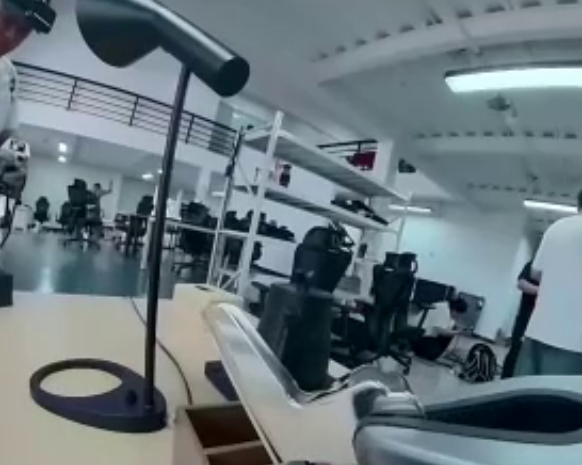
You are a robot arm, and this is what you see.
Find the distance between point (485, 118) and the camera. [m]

12.96 m

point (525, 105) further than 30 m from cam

no

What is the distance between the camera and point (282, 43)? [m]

12.28 m

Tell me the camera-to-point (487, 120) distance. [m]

13.06 m

